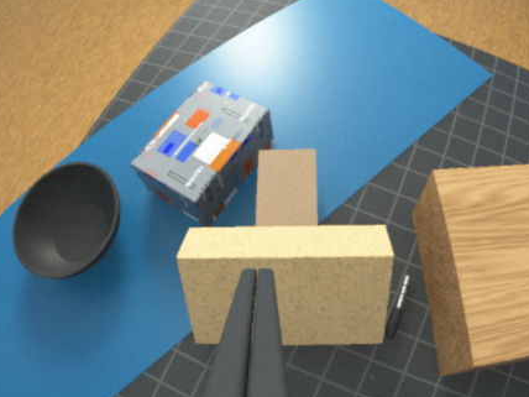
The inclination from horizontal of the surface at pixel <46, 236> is 40 deg.
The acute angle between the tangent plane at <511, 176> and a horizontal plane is 0 deg.
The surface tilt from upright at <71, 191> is 41 deg.
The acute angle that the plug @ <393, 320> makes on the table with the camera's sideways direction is 67 deg.
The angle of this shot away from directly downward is 28 deg.
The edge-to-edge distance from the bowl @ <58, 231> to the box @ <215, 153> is 21 millimeters.
